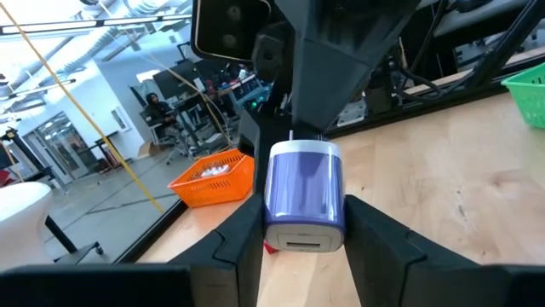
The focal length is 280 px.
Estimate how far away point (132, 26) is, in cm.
432.2
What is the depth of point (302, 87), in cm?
9.6
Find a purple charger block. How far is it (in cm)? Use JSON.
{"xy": [305, 184], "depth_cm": 9.3}
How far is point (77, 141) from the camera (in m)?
4.835
